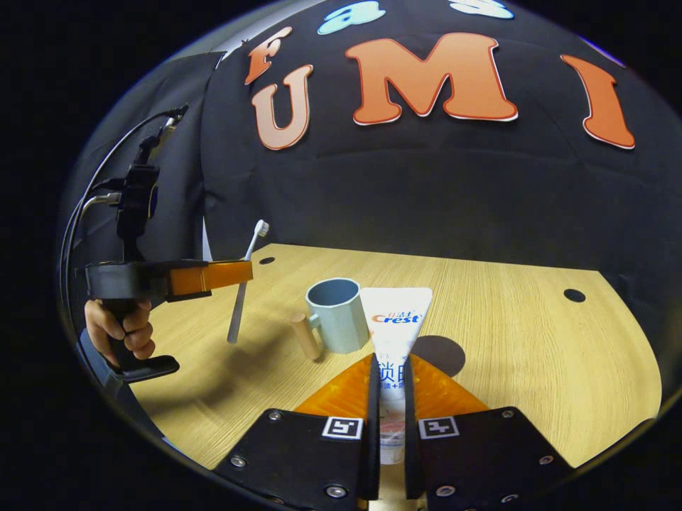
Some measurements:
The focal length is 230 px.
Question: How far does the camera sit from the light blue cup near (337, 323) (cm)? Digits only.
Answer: 30.2

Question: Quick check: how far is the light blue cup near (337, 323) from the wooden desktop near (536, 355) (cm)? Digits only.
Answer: 29.8

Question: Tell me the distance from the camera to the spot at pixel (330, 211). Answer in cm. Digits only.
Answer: 73.0

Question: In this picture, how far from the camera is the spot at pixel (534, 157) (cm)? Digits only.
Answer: 31.4

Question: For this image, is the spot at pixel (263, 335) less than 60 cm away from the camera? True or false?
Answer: true

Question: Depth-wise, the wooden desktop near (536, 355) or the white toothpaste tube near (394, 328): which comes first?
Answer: white toothpaste tube

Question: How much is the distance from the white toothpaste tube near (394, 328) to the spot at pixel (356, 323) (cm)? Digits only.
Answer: 18.9

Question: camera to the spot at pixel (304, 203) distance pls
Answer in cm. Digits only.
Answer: 77.2

